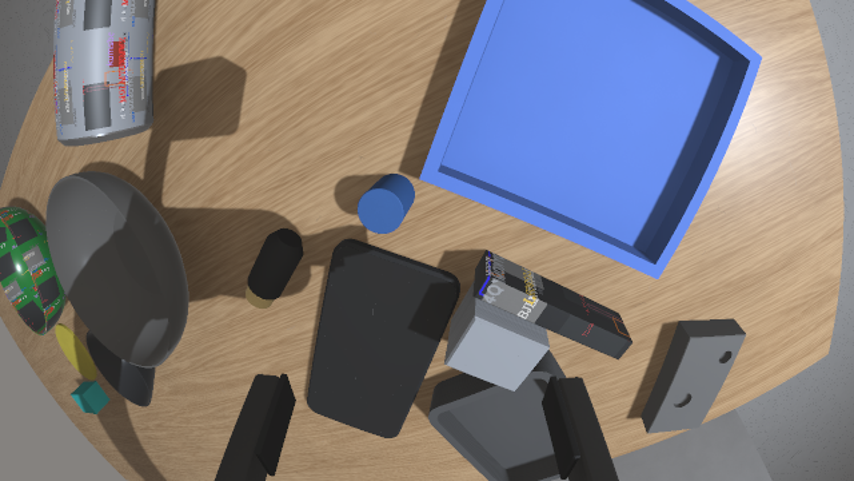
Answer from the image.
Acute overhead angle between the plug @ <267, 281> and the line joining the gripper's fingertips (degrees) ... 55 deg
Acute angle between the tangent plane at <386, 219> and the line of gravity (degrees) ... 90 deg
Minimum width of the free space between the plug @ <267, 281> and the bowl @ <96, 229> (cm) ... 4.0 centimeters
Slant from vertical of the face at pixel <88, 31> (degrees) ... 50 deg
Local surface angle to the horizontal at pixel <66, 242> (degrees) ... 74 deg
